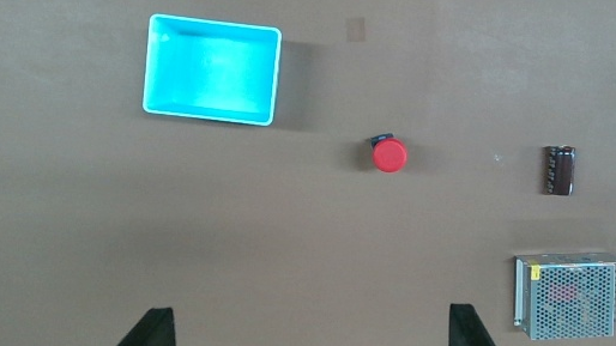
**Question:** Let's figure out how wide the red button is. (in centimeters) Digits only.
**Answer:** 4.0

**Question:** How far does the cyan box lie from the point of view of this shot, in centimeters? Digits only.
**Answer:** 54.6

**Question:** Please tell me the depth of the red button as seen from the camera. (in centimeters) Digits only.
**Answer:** 52.1

